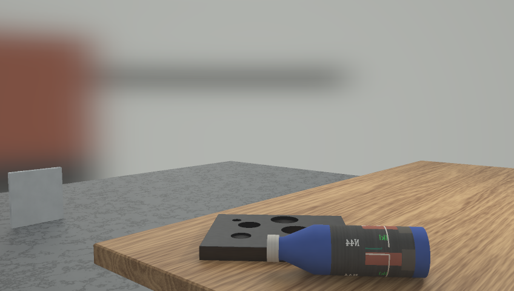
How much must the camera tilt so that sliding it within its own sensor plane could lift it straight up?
~5 deg
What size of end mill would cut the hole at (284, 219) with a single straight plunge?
~42 millimeters
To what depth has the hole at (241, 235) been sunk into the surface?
~4 millimeters
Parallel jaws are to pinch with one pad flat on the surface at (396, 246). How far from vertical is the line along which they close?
~61 deg
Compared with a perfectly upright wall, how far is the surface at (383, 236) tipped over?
~54 deg
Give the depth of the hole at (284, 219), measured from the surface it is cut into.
~6 millimeters
